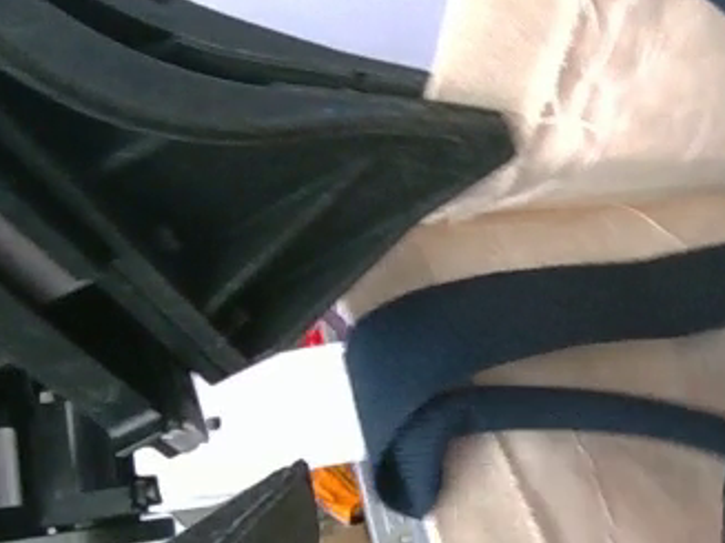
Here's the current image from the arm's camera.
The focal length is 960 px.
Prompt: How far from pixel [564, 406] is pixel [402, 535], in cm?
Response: 63.7

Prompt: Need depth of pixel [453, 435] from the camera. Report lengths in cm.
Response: 21.9

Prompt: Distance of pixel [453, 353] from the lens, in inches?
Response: 8.8

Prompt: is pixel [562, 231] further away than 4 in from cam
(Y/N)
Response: Y

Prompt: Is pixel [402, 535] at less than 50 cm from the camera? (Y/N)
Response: N

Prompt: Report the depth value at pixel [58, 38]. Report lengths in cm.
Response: 16.0

